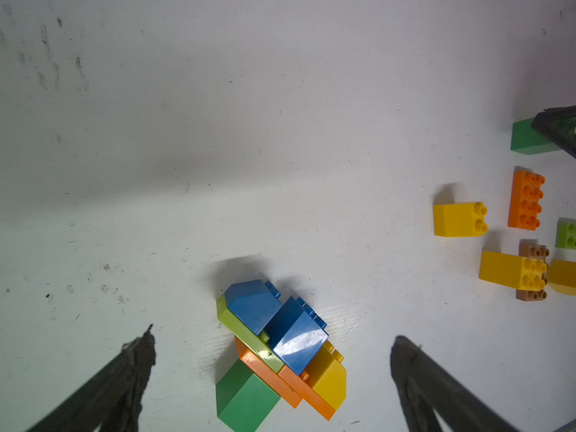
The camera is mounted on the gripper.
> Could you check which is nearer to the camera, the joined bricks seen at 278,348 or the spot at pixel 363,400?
the joined bricks seen at 278,348
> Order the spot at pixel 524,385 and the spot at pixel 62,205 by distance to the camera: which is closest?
the spot at pixel 62,205
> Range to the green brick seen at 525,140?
0.297 m
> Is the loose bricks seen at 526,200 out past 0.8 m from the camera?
no
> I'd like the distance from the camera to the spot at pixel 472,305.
0.297 m
